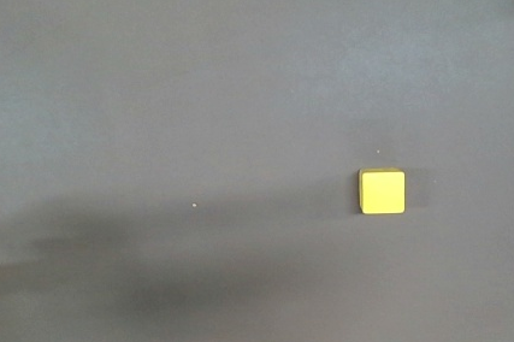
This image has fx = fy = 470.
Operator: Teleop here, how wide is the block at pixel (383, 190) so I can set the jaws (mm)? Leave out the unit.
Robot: 56
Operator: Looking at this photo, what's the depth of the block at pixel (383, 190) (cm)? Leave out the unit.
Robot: 54.7
